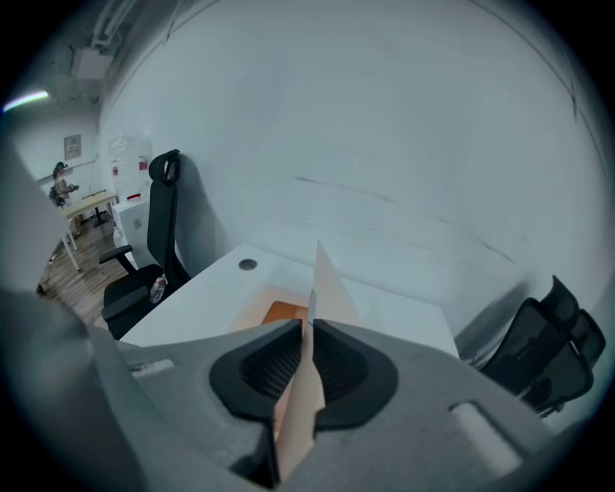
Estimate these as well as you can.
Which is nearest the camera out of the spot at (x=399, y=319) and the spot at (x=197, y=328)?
The spot at (x=197, y=328)
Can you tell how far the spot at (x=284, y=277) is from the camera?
Approx. 19.2 inches
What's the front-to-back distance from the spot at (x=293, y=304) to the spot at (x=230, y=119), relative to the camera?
Approx. 3.1 inches
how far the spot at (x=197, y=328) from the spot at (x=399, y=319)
Approx. 22.9 inches
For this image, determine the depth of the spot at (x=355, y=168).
Approx. 15.2 inches
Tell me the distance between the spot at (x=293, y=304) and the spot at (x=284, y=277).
Approx. 6.8 inches
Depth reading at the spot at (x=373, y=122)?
Approx. 12.4 inches
